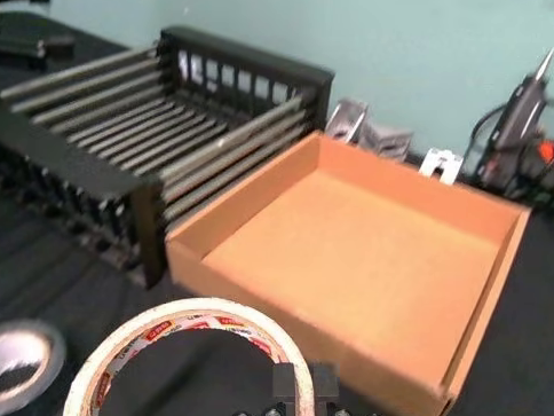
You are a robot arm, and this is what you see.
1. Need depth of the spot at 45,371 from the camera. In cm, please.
23.9 centimeters
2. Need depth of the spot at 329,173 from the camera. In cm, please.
45.0 centimeters
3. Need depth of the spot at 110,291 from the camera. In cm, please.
31.8 centimeters
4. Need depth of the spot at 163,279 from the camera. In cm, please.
32.9 centimeters
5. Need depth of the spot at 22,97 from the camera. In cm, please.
40.7 centimeters
